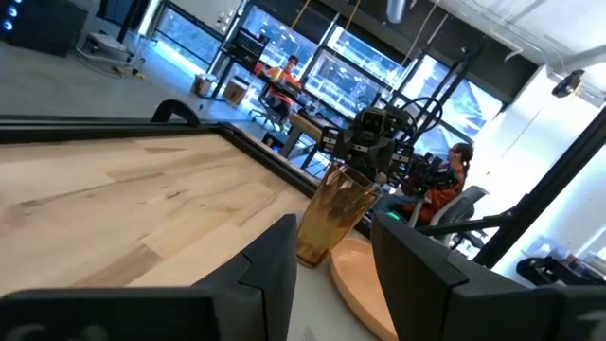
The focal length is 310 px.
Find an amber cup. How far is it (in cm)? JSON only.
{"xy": [346, 195], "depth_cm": 45.6}
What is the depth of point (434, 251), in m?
0.075
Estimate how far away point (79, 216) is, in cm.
31.7
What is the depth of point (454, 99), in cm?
457.6
